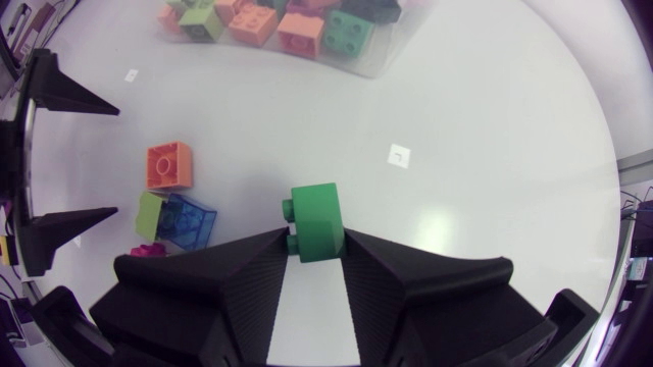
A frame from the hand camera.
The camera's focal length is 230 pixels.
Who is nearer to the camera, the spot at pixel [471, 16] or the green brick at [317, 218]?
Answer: green brick at [317, 218]
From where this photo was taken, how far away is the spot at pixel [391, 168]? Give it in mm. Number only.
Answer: 162
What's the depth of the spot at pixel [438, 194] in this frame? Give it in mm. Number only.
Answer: 160
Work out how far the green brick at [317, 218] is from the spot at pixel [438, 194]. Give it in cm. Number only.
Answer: 11.1
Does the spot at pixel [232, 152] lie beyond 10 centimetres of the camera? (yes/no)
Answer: yes
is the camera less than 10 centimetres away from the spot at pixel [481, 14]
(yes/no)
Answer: no
